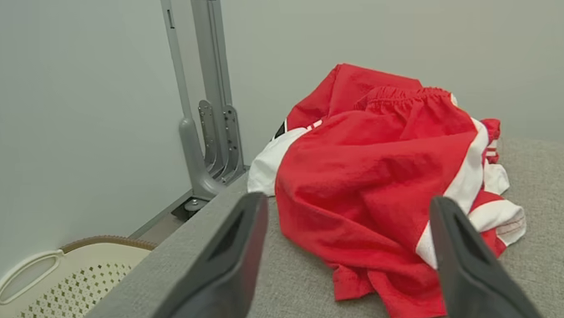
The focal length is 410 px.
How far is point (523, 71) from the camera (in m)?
0.658
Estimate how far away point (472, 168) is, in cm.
26.2
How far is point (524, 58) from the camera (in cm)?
64.8
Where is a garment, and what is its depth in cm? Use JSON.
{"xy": [378, 175], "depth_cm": 26.3}
